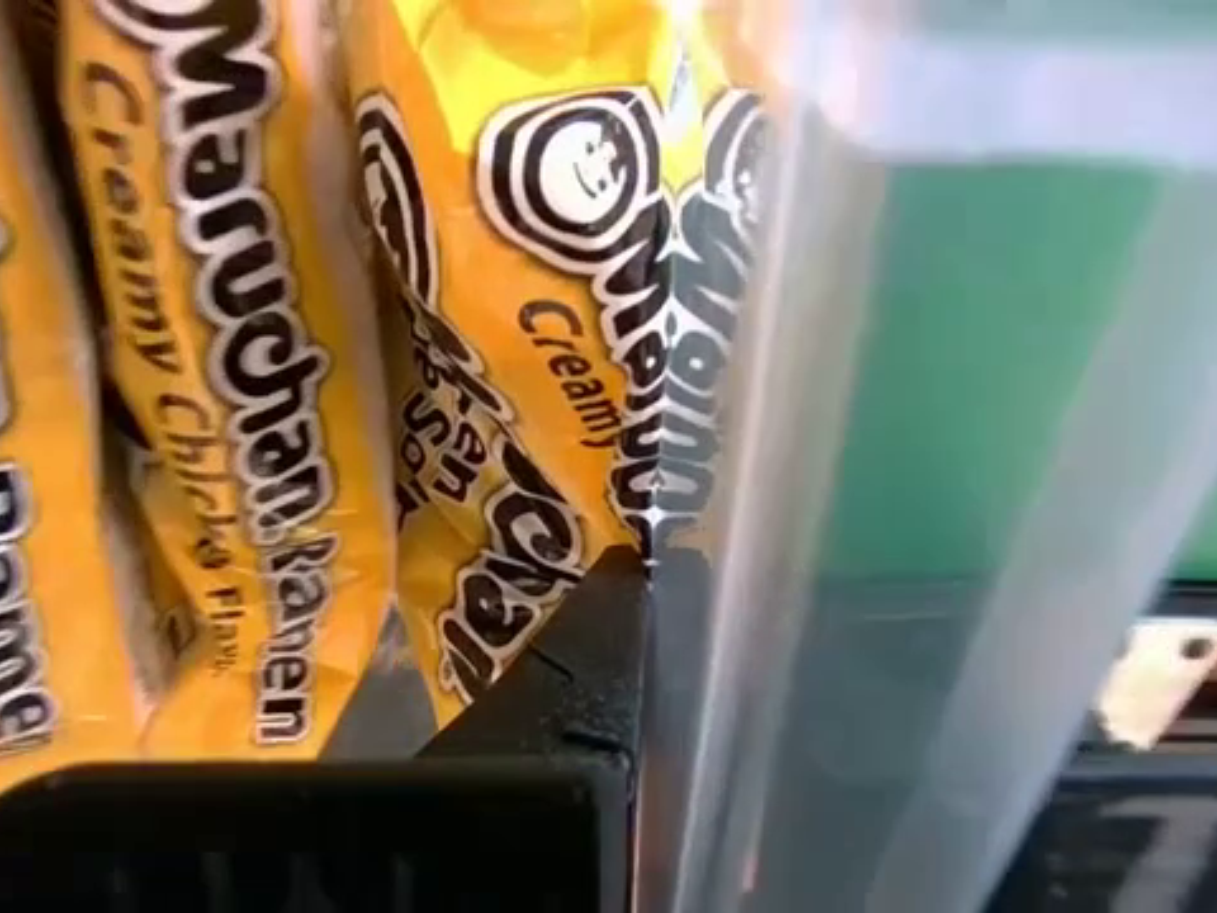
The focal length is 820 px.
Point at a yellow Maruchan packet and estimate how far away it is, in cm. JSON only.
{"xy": [191, 84], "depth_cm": 9.2}
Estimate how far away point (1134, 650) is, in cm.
27.7
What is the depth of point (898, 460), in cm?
23.7
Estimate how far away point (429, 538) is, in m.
0.124
